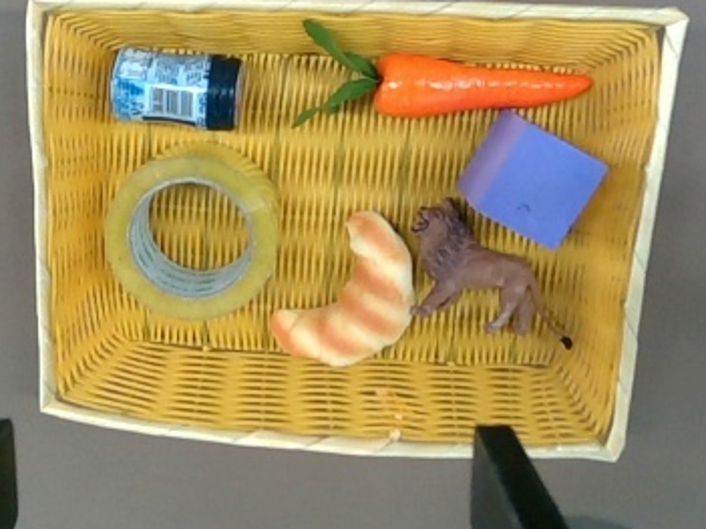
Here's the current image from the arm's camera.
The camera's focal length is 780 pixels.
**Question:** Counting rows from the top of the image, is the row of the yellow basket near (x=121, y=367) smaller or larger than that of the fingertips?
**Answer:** smaller

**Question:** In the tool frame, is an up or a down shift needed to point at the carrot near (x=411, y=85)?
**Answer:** up

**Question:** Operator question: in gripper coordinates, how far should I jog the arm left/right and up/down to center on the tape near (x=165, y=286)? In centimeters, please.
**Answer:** left by 7.6 centimeters and down by 6.4 centimeters

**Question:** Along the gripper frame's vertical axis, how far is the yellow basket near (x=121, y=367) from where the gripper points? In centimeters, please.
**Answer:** down by 13.2 centimeters

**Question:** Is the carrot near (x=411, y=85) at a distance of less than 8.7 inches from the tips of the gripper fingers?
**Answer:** no

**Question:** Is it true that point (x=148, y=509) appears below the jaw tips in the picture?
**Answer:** yes

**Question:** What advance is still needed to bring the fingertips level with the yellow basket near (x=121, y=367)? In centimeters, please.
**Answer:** approx. 37.7 centimeters

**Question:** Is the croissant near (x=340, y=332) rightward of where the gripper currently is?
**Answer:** yes

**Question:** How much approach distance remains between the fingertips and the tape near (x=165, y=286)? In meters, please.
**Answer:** approx. 0.346 meters

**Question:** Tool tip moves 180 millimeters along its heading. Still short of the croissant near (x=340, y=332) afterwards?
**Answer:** yes

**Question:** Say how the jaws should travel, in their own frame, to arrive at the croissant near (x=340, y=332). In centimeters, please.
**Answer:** right by 4.0 centimeters, down by 9.9 centimeters and forward by 35.3 centimeters

